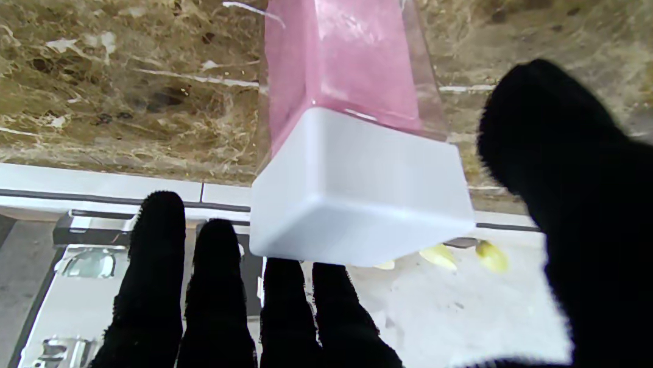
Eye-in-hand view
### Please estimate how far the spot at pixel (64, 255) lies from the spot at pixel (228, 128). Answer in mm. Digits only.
215

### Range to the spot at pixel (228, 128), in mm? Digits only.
288

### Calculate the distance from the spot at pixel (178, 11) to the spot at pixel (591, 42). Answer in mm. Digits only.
261

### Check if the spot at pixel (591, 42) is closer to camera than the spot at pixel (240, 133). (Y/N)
Y.

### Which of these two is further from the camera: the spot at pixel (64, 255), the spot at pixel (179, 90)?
spot at pixel (64, 255)

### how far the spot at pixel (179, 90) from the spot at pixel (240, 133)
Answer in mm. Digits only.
70

